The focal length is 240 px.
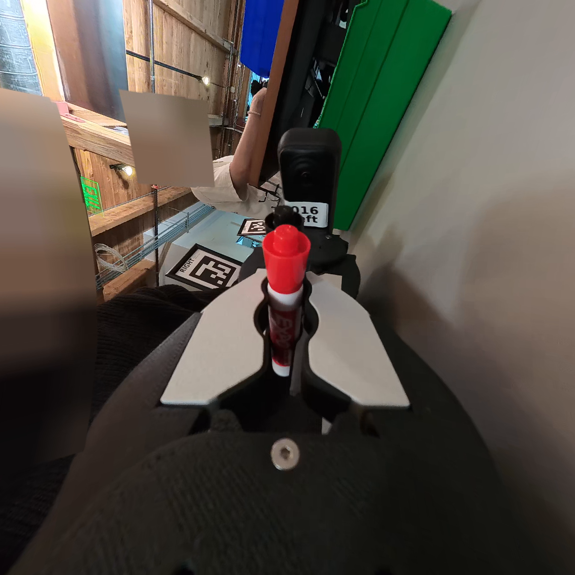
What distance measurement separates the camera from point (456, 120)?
17.8cm

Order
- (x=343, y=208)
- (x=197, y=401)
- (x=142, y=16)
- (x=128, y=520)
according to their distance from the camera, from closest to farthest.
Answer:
(x=128, y=520), (x=197, y=401), (x=343, y=208), (x=142, y=16)

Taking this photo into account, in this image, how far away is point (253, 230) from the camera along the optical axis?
1803mm

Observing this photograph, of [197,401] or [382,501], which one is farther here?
[197,401]

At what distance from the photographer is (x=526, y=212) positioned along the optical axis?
9.7cm

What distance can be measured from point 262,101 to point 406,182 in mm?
678

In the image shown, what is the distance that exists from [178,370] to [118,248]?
465.2 cm

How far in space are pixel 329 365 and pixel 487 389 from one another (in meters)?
0.06

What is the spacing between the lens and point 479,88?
0.532 feet

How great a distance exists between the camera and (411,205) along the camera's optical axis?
20.5 centimetres

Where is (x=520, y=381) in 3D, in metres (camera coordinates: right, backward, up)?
(0.076, -0.078, -0.030)

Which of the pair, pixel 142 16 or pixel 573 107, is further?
pixel 142 16

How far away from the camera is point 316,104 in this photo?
56.57 inches

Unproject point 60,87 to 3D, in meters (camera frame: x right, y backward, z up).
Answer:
(-1.791, -1.904, 1.578)

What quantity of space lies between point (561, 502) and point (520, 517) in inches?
0.50

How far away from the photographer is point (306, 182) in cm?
18.7

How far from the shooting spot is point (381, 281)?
0.21 metres

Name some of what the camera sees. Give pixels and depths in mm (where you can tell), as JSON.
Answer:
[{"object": "green lit sign", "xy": [89, 196]}, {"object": "blue sheet", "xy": [258, 33], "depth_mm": 607}, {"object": "green panel", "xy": [382, 103], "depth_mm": 310}]
